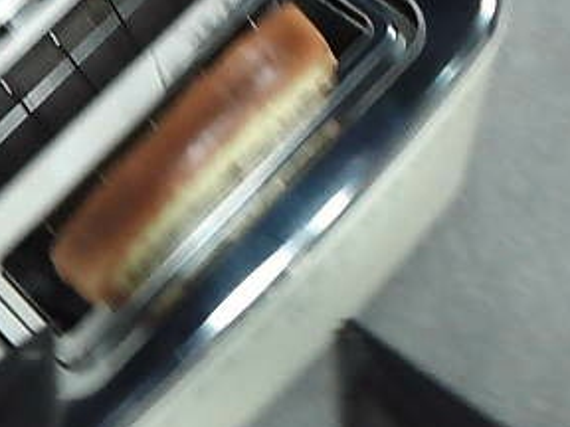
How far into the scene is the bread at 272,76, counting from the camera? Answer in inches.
The bread at 272,76 sits about 10.0 inches away.

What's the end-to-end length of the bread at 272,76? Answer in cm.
Roughly 10.2 centimetres at its longest.

